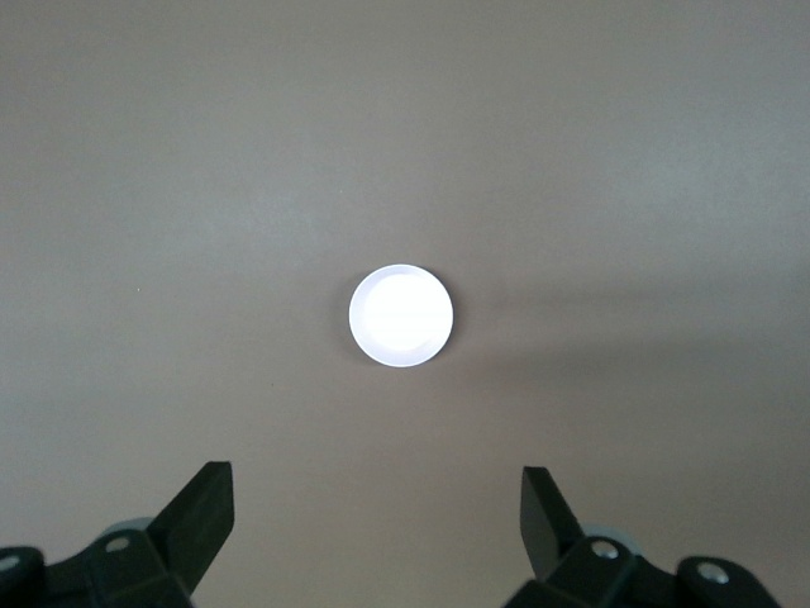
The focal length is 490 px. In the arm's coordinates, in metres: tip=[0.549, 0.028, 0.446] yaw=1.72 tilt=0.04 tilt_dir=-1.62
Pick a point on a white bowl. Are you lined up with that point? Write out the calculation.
White bowl: at (401, 316)
Spot straight below the gripper: (416, 331)
Offset right in the image ≈ -0.017 m
Offset up in the image ≈ 0.020 m
Image right, in the arm's axes = (cos(yaw), sin(yaw)) = (cos(1.72), sin(1.72)) = (-0.149, 0.989)
Image up, in the arm's axes = (-sin(yaw), cos(yaw)) = (-0.989, -0.149)
Move = offset right * image right + offset up * image up = -0.017 * (-0.149, 0.989) + 0.020 * (-0.989, -0.149) = (-0.017, -0.020) m
Target = tip + move = (0.549, 0.028) + (-0.017, -0.020) = (0.532, 0.008) m
Length of the move = sqrt((-0.017)^2 + (-0.020)^2) = 0.026 m
Lined up (within 0.02 m)? 0.026 >= 0.02, so no
